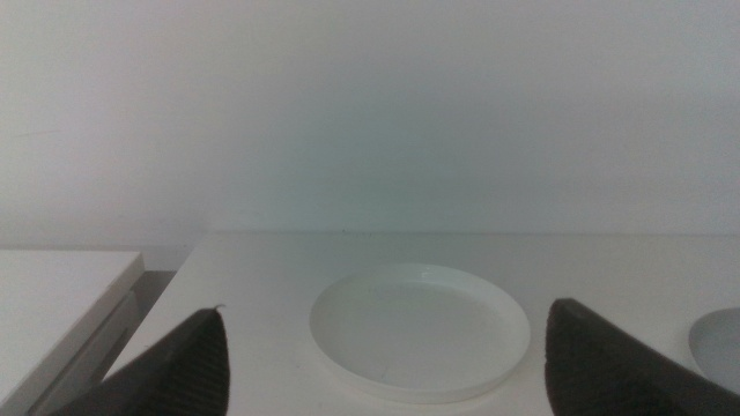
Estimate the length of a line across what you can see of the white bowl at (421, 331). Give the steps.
Real size ≈ 18.1 cm
Edges: (311, 326), (529, 340)
Apparent size = √((529 - 311)² + (340 - 326)²) = 218 px
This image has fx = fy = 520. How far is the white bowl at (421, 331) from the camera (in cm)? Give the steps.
Distance from the camera = focal length · real size / apparent size = 520 · 18.1 / 218 = 43.2 cm
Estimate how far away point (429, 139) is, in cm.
61.3
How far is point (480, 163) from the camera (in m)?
0.625
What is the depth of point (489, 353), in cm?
43.4
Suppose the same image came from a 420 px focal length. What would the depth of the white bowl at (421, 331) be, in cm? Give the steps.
Distance from the camera = focal length · real size / apparent size = 420 · 18.1 / 218 = 34.9 cm
